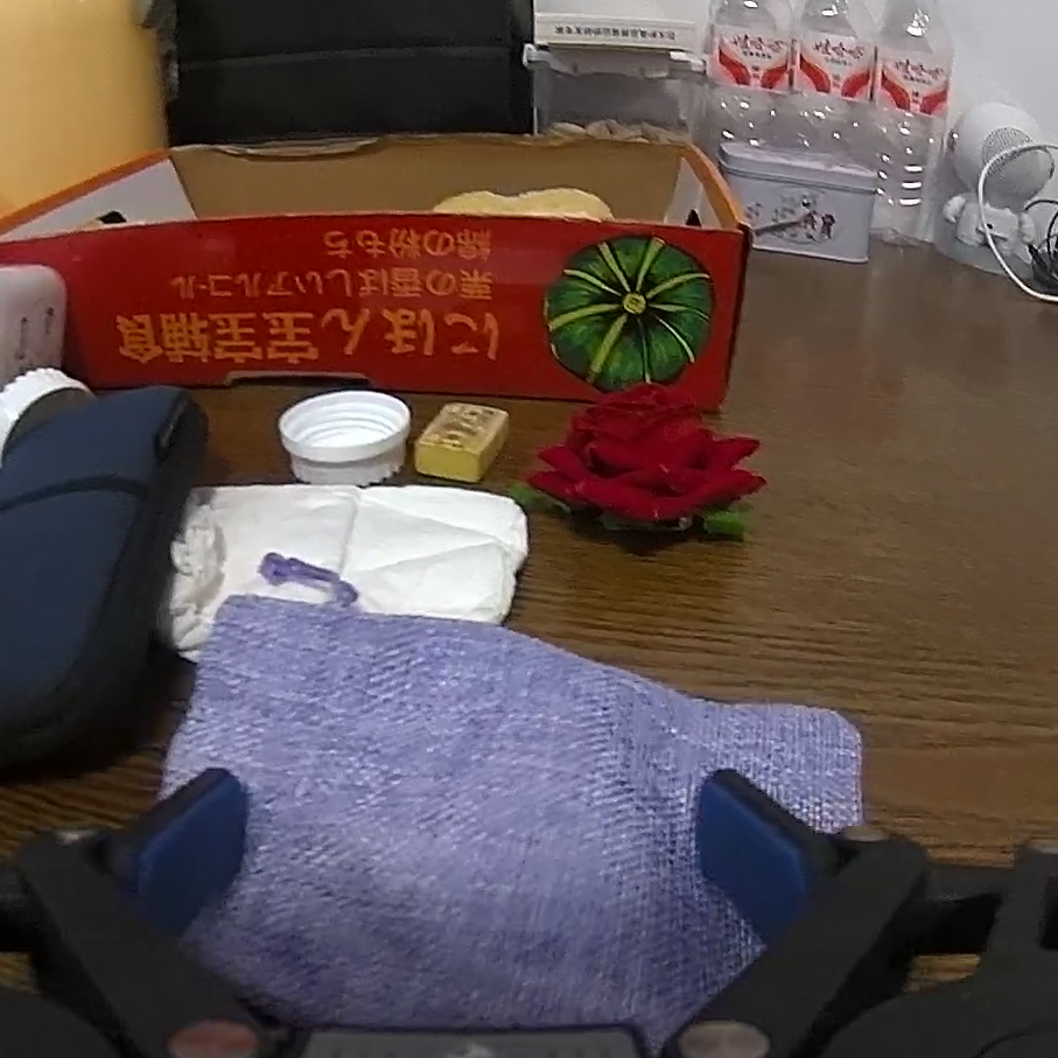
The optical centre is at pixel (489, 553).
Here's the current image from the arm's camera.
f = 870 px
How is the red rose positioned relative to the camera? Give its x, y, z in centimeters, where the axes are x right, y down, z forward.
(4.4, -3.4, 22.9)
